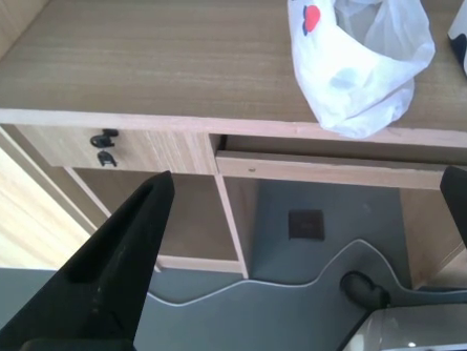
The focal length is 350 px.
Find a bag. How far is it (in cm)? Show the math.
Location: (359, 96)
Edges: (295, 68), (423, 68)
Size in pixels = 423 − 295 = 128 px
True size ≈ 15.3 cm
Depth = focal length × true size / size in pixels = 350 × 15.3 / 128 = 41.8 cm
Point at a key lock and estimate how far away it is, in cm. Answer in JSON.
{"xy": [100, 141], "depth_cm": 49.5}
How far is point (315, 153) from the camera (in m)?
0.555
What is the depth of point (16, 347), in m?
0.069
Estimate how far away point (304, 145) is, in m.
0.546
